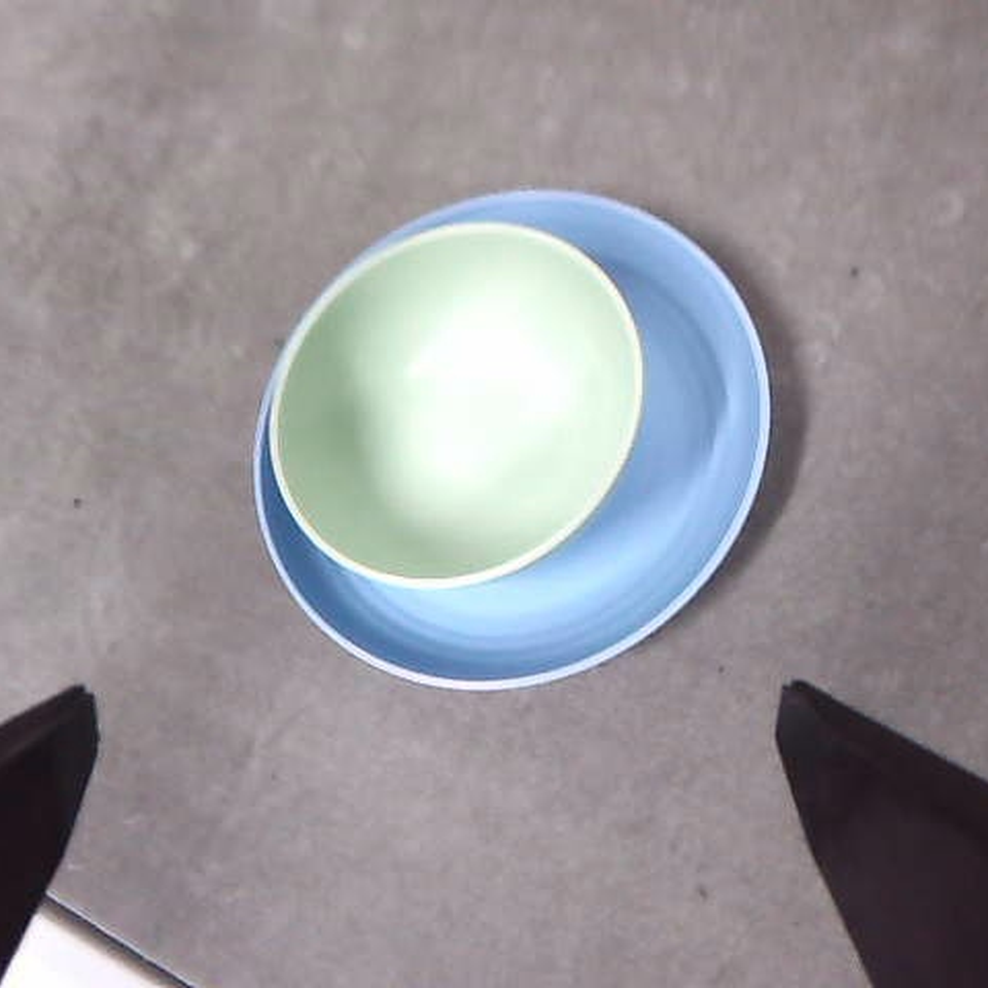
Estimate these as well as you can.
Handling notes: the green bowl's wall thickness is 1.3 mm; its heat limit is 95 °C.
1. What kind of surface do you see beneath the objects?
It is a flat, mottled grey surface with a few small dark specks.
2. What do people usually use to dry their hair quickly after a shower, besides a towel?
A hair dryer
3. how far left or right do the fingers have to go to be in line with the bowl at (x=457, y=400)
right by 0.8 cm
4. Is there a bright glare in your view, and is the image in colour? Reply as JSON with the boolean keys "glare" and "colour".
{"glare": true, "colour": true}
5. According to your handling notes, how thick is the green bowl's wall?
1.3 mm
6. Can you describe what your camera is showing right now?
A light green bowl sits inside a wider, shallow blue dish on a grey surface, with two dark gripper fingers at the lower edges of the view.
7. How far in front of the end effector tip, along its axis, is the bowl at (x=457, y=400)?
approximately 25.3 cm
